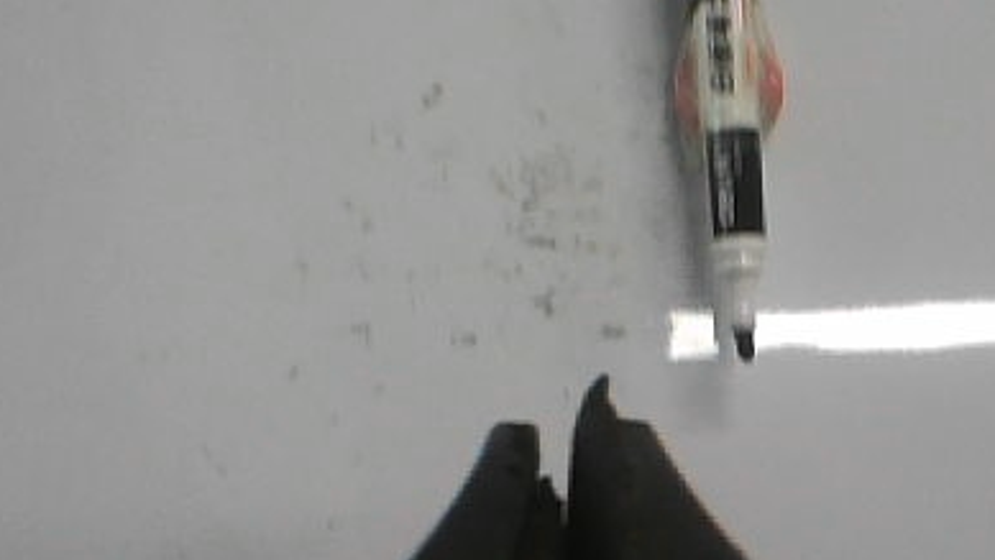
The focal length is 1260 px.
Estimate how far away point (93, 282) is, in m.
0.345
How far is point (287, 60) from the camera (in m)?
0.353
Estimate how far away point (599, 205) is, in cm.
34.7
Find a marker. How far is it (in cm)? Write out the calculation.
Position in the image: (725, 80)
Edge pixels: (673, 92), (781, 92)
Size in pixels = 781 - 673 = 108 px
Actual size ≈ 2.8 cm
Distance = focal length * actual size / size in pixels = 1260 * 2.8 / 108 = 32.7 cm
